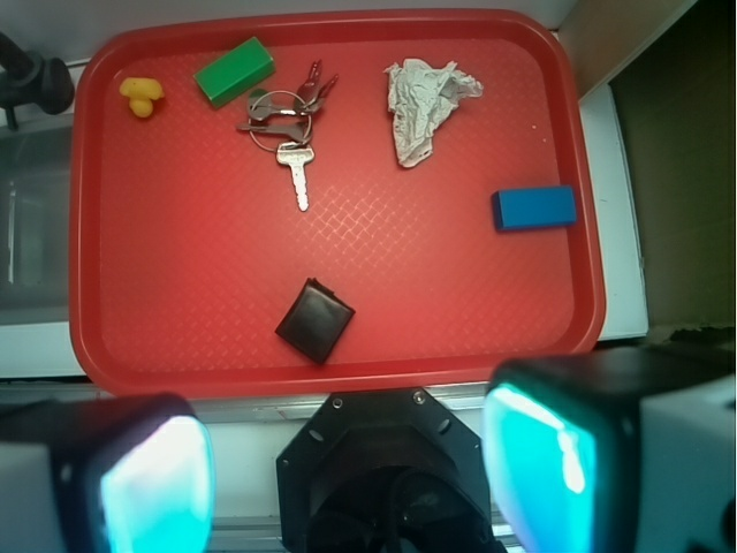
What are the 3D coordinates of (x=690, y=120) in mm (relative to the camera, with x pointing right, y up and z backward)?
(246, 117, -246)

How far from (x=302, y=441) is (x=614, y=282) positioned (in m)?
0.28

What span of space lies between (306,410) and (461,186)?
212mm

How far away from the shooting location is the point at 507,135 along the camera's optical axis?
305mm

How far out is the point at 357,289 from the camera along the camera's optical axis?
291 mm

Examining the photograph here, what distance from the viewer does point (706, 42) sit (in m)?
0.22

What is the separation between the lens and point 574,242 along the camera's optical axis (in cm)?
29.3

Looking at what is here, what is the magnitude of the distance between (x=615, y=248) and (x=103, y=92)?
450 mm

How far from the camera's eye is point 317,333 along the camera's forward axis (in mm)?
269

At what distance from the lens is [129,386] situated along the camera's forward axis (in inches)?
10.82

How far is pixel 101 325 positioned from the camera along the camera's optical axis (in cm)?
28.6

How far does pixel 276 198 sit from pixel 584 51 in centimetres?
27.7

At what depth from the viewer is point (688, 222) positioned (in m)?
0.26

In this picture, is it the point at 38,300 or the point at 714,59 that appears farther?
the point at 38,300

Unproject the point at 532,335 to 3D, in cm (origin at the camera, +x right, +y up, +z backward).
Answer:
(14.1, -4.2, -29.0)

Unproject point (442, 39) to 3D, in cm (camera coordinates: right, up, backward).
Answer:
(7.8, 20.5, -31.1)

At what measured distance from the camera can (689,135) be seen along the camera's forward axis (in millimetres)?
250

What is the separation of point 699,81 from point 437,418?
0.989 ft

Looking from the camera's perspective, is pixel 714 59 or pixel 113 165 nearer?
pixel 714 59

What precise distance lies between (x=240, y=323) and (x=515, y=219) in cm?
22.4
